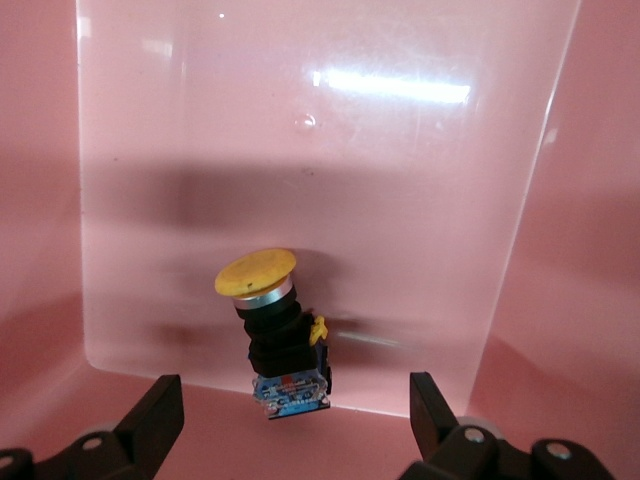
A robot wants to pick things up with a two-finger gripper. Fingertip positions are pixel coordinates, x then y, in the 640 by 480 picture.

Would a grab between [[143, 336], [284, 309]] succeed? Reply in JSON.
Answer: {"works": false, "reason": "finger_hits_object"}

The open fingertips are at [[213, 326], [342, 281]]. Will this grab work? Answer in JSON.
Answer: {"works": true}

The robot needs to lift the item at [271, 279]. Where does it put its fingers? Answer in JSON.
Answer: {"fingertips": [[233, 336], [346, 310]]}

